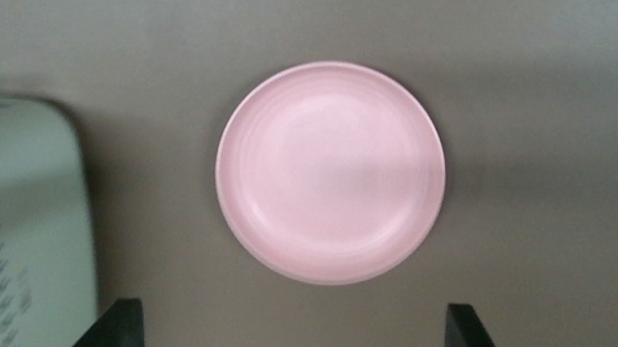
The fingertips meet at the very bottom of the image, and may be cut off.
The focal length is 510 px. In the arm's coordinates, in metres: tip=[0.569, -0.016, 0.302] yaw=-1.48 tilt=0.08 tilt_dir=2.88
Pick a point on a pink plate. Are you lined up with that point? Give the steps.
Pink plate: pixel (330, 165)
Where the gripper would land: (325, 152)
Gap right in the image ≈ 0.004 m
Gap up in the image ≈ -0.011 m
Image right, in the arm's axes = (cos(yaw), sin(yaw)) = (cos(-1.48), sin(-1.48)) = (0.091, -0.996)
Image up, in the arm's axes = (-sin(yaw), cos(yaw)) = (0.996, 0.091)
Move = gap right × image right + gap up × image up = 0.004 × (0.091, -0.996) + (-0.011) × (0.996, 0.091) = (-0.011, -0.005) m
New position = tip + move = (0.569, -0.016) + (-0.011, -0.005) = (0.558, -0.021) m
Distance to move = √((-0.011)² + (-0.005)²) = 0.012 m
Lined up (within 0.02 m)? 0.012 < 0.02, so yes
